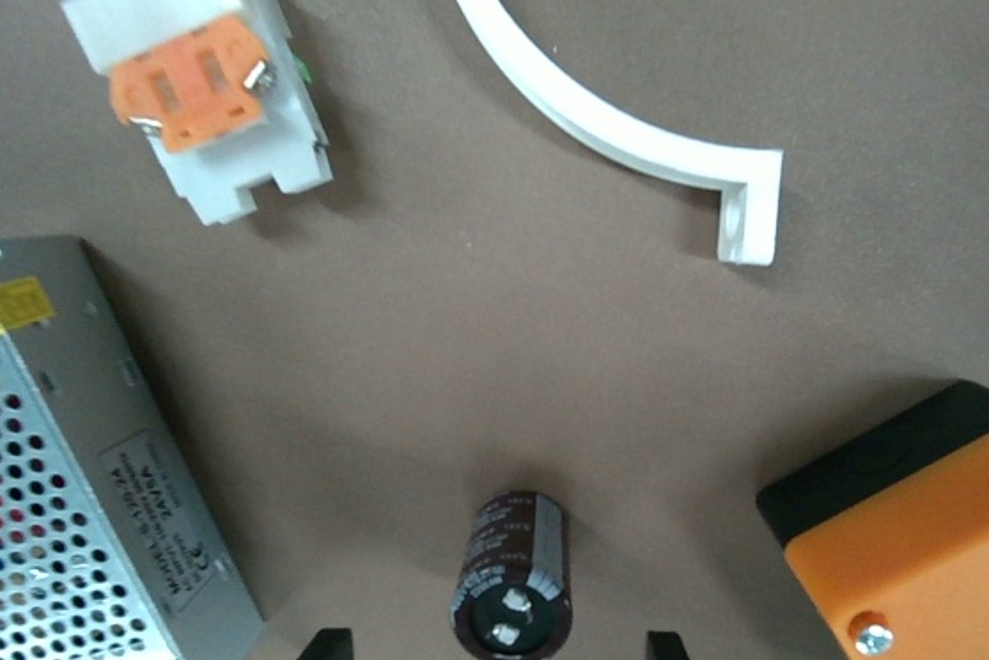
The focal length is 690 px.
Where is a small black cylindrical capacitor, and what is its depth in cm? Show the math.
Location: (513, 589)
Edges: (461, 578), (568, 578)
Size in the image = 568 - 461 = 107 px
True size: about 2.6 cm
Distance from the camera = focal length * true size / size in the image = 690 * 2.6 / 107 = 16.8 cm
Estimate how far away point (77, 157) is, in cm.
17.7
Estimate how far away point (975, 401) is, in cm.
18.0
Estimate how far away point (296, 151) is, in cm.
15.5
